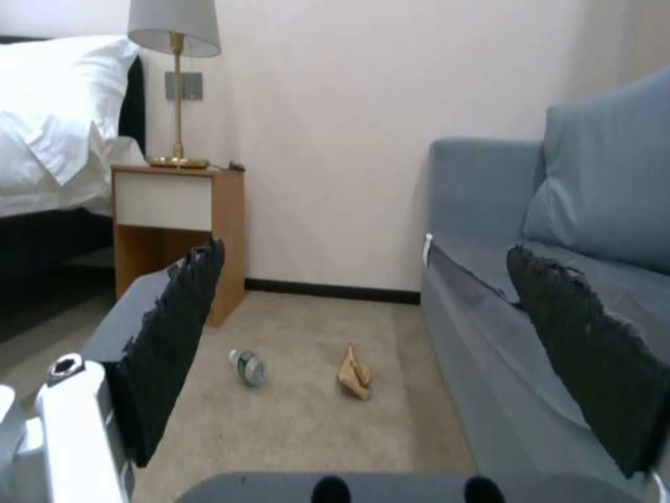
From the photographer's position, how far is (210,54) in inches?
54.15

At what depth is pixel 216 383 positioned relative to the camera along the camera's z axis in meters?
0.971

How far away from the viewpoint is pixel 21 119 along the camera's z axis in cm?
96.6

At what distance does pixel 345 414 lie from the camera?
0.895 metres

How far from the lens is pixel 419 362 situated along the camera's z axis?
3.772 feet

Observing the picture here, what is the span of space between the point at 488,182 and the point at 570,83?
20.01 inches

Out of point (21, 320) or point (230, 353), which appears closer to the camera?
point (230, 353)

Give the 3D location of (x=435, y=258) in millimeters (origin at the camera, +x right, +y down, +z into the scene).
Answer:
(329, 13, 1122)

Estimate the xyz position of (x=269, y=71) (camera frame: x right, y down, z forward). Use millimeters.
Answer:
(-306, -623, 1550)

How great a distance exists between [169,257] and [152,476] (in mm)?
1028

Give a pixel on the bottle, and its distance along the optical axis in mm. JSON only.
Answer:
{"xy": [246, 367], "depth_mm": 952}

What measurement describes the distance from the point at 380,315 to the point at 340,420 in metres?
0.649

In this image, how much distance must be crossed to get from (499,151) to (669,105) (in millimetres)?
513

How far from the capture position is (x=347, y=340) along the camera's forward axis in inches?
49.90

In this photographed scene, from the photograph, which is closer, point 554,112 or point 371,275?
point 554,112

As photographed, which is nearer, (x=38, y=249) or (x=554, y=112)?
(x=38, y=249)

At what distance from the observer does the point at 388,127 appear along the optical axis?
1.534 meters

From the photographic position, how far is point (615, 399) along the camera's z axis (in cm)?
7.9
